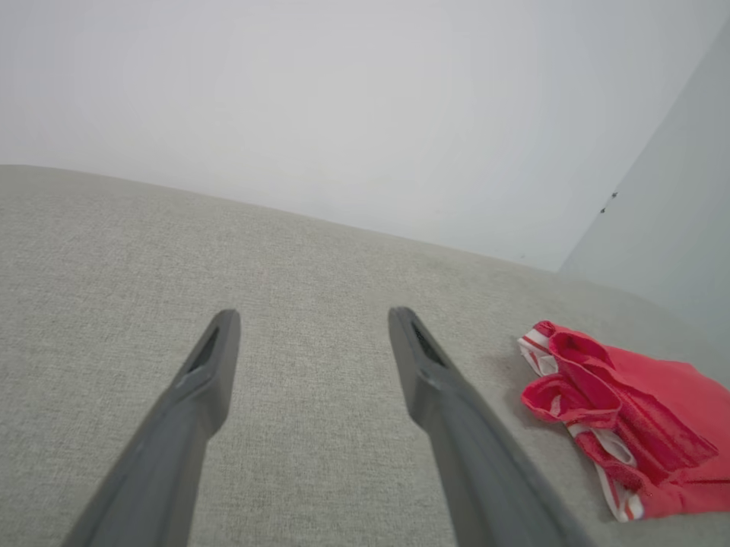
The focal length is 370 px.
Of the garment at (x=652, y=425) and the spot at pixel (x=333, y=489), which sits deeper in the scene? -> The garment at (x=652, y=425) lies farther out.
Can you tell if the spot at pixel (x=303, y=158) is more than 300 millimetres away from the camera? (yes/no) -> yes
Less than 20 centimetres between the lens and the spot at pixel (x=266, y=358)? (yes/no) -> no
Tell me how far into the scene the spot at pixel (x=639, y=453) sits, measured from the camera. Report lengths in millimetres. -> Estimated at 254 millimetres.
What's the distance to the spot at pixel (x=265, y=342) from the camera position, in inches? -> Roughly 10.3 inches from the viewpoint.
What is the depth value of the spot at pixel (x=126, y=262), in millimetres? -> It's 285 millimetres away.
